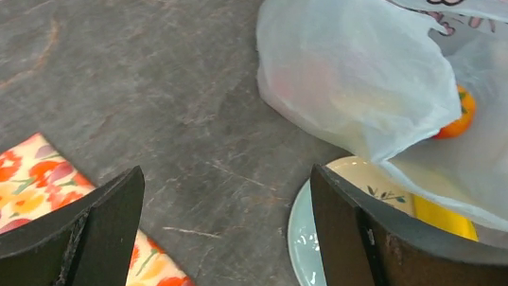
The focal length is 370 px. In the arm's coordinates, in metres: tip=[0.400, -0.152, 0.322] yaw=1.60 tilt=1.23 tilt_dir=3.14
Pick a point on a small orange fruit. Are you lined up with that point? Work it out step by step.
Small orange fruit: pixel (455, 130)
Going straight down, the gripper lands at: (205, 232)
Error right in the picture ~ 0.311 m
Error up in the picture ~ 0.122 m
Picture right, in the arm's axes = (cos(yaw), sin(yaw)) = (cos(1.60), sin(1.60)) = (-0.029, 1.000)
Picture up, in the arm's axes = (-sin(yaw), cos(yaw)) = (-1.000, -0.029)
Move = error right * picture right + error up * picture up = 0.311 * (-0.029, 1.000) + 0.122 * (-1.000, -0.029) = (-0.131, 0.307) m
Goal = tip + move = (0.400, -0.152) + (-0.131, 0.307) = (0.269, 0.155) m
Distance to move = sqrt((-0.131)**2 + 0.307**2) = 0.334 m
Lined up (within 0.02 m)? 0.334 >= 0.02, so no
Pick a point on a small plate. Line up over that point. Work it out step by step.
Small plate: pixel (354, 169)
Going straight down, the gripper lands at: (205, 232)
Error right in the picture ~ 0.188 m
Error up in the picture ~ 0.078 m
Picture right, in the arm's axes = (cos(yaw), sin(yaw)) = (cos(1.60), sin(1.60)) = (-0.029, 1.000)
Picture up, in the arm's axes = (-sin(yaw), cos(yaw)) = (-1.000, -0.029)
Move = error right * picture right + error up * picture up = 0.188 * (-0.029, 1.000) + 0.078 * (-1.000, -0.029) = (-0.083, 0.186) m
Goal = tip + move = (0.400, -0.152) + (-0.083, 0.186) = (0.317, 0.034) m
Distance to move = sqrt((-0.083)**2 + 0.186**2) = 0.204 m
Already lined up (within 0.02 m)? 0.204 >= 0.02, so no
